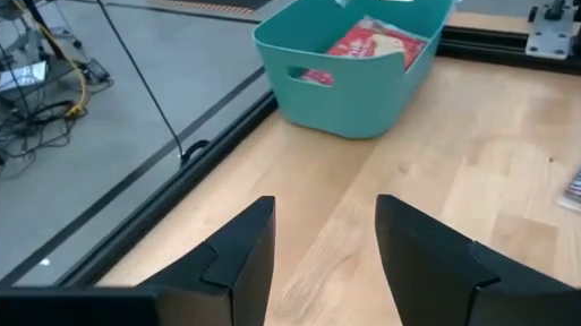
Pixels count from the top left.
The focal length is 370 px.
far object the surface at x=458, y=60 vs the surface at x=345, y=113: The surface at x=458, y=60.
the surface at x=307, y=179 z distance from camera: 41.3 cm.
the surface at x=254, y=24 depth from viewpoint: 299.7 cm.
the surface at x=67, y=85 z-depth: 254.7 cm.
